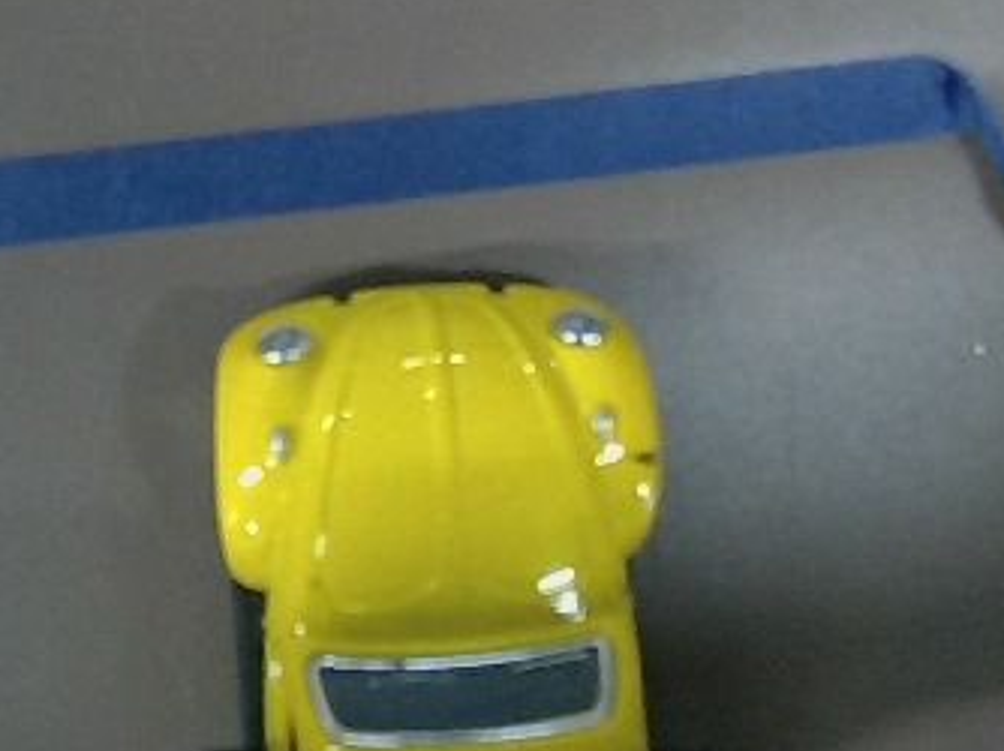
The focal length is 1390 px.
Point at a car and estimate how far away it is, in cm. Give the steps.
Location: (440, 593)
Edge pixels: (259, 664), (641, 658)
Apparent size = √((641 - 259)² + (664 - 658)²) = 382 px
Actual size ≈ 3.9 cm
Distance from the camera = focal length × actual size / apparent size = 1390 × 3.9 / 382 = 14.2 cm
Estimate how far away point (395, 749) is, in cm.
13.3
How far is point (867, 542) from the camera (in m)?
0.177
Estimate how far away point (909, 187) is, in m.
0.172
